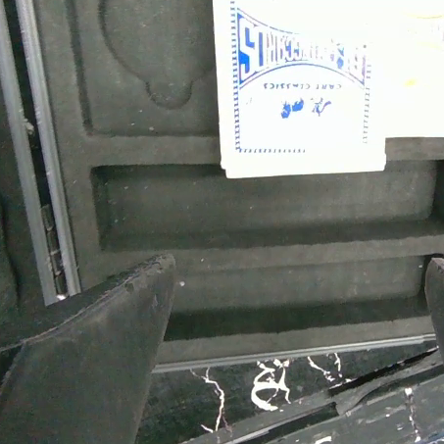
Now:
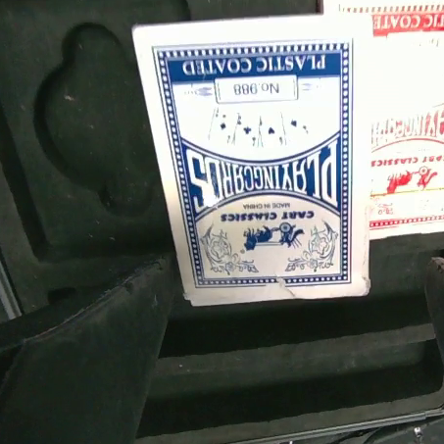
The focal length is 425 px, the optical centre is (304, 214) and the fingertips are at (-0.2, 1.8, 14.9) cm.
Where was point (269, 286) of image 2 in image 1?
[297, 156]
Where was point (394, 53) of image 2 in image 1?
out of view
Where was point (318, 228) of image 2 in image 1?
[344, 101]
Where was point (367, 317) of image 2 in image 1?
[372, 229]
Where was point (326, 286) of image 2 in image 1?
[347, 159]
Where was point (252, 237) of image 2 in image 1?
[287, 106]
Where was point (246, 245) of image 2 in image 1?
[282, 113]
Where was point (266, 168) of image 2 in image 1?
[305, 40]
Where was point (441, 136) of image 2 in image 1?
[443, 43]
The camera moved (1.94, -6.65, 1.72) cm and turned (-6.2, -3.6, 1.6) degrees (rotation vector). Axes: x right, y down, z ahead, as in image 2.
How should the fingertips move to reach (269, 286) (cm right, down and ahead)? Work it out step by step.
Same point in image 1: (297, 156)
Lens distortion: small
Without the rotation = (297, 156) rotated by (6.2, 3.6, -1.6) degrees = (322, 108)
Shift in y = 108 − 286 = -178 px
Pixels from centre = 108 − 214 = -106 px
Depth = (focal length × move down − pixels from centre × move ahead) ÷ shift = (425 × (-6.65) − (-106) × 1.72) ÷ (-178) = (-2826.25 − (-182.32)) ÷ (-178) = -2643.93 ÷ (-178) = 14.9 cm
Right of the camera = (x − centre x) × depth ÷ focal length = (269 − 304) × 14.9 ÷ 425 = -1.2 cm
Down from the camera = (y − centre y) × depth ÷ focal length = (286 − 214) × 14.9 ÷ 425 = 2.5 cm
From the fingertips = (right, down, depth) − fingertips = (-1.2, 2.5, 14.9) − (-0.2, 1.8, 14.9) = (-1.0, 0.7, 0.0) cm
Is that point where the fingertips would close? yes
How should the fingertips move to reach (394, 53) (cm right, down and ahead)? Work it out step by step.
Same point in image 1: out of view, so can't triangulate
Depth ≈ 13.7 cm
Right of the camera = (x − centre x) × depth ÷ focal length = (394 − 304) × 13.7 ÷ 425 = 2.9 cm
Down from the camera = (y − centre y) × depth ÷ focal length = (53 − 214) × 13.7 ÷ 425 = -5.2 cm
From the fingertips = (right, down, depth) − fingertips = (2.9, -5.2, 13.7) − (-0.2, 1.8, 14.9) = (3.1, -7.0, -1.2) cm
Is that point where the fingertips would close? no
